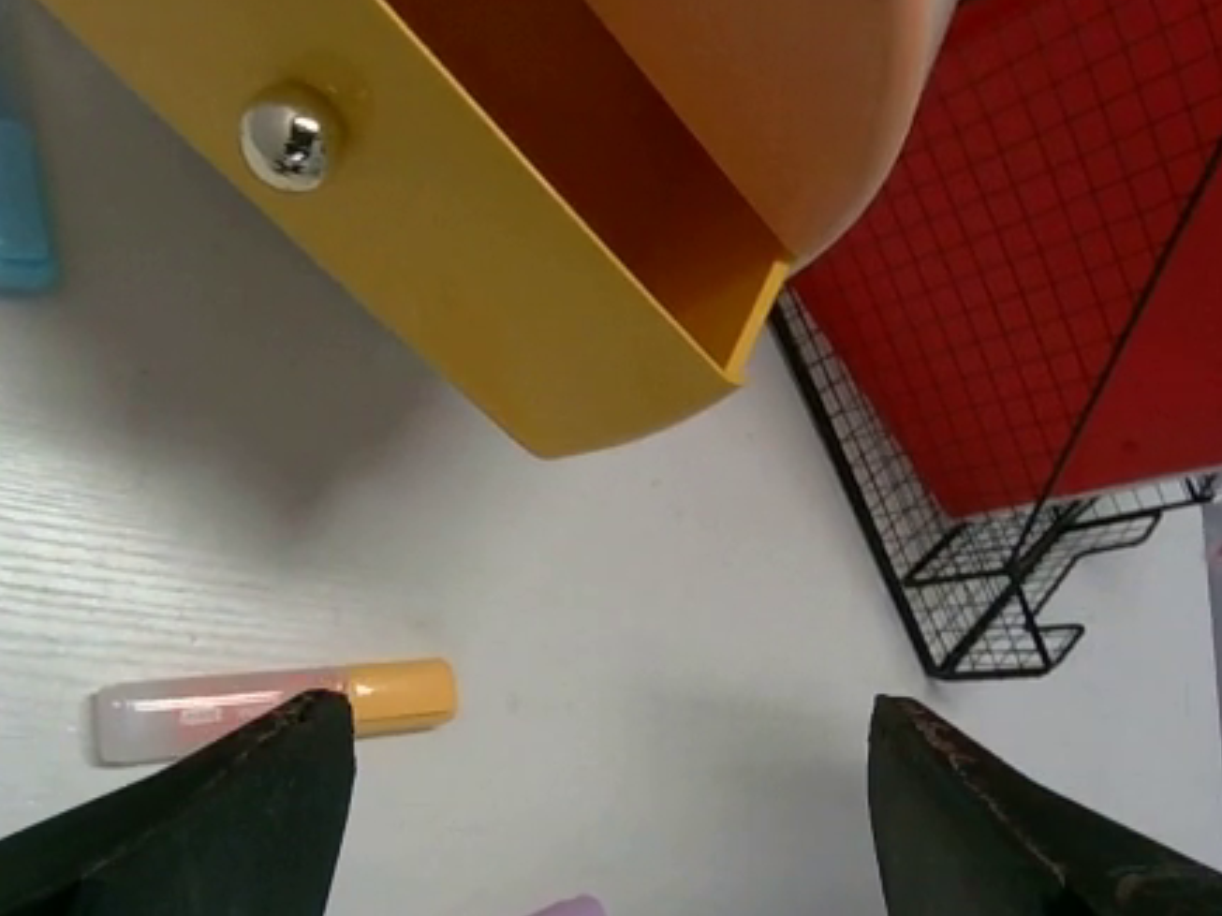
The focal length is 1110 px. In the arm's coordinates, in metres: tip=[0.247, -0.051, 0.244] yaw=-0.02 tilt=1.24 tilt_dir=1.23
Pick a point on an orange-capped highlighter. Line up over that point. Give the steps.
Orange-capped highlighter: at (144, 723)
Going straight down, the gripper lands at: (87, 784)
Offset right in the picture ≈ 0.012 m
Offset up in the picture ≈ 0.018 m
Picture right, in the arm's axes = (cos(yaw), sin(yaw)) = (cos(-0.02), sin(-0.02)) = (1.000, -0.020)
Picture up, in the arm's axes = (-sin(yaw), cos(yaw)) = (0.020, 1.000)
Move = offset right * picture right + offset up * picture up = 0.012 * (1.000, -0.020) + 0.018 * (0.020, 1.000) = (0.012, 0.018) m
New position = tip + move = (0.247, -0.051) + (0.012, 0.018) = (0.259, -0.033) m
Length of the move = sqrt(0.012^2 + 0.018^2) = 0.022 m
Already lined up (within 0.02 m)? 0.022 >= 0.02, so no
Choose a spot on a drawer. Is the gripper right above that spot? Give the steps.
Drawer: at (518, 203)
Going straight down, the gripper lands at: (87, 784)
Offset right in the picture ≈ 0.025 m
Offset up in the picture ≈ 0.118 m
Picture right, in the arm's axes = (cos(yaw), sin(yaw)) = (cos(-0.02), sin(-0.02)) = (1.000, -0.020)
Picture up, in the arm's axes = (-sin(yaw), cos(yaw)) = (0.020, 1.000)
Move = offset right * picture right + offset up * picture up = 0.025 * (1.000, -0.020) + 0.118 * (0.020, 1.000) = (0.027, 0.117) m
New position = tip + move = (0.247, -0.051) + (0.027, 0.117) = (0.274, 0.066) m
Length of the move = sqrt(0.027^2 + 0.117^2) = 0.120 m
Lined up (within 0.02 m)? 0.120 >= 0.02, so no
